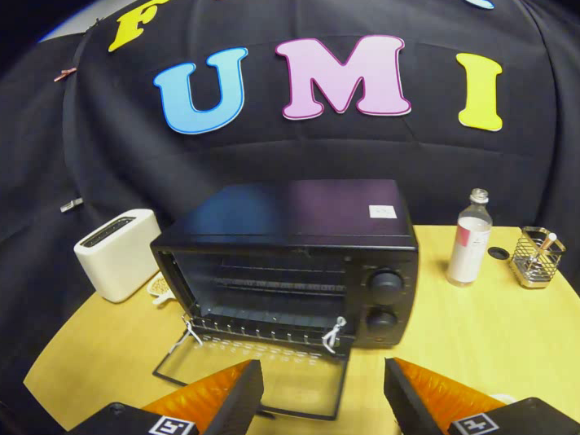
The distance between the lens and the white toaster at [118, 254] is 49.7 cm.
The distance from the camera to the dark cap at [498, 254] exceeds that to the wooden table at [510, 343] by 20.5 cm.
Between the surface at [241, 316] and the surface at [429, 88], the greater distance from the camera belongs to the surface at [429, 88].
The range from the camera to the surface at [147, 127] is 77.4 cm.
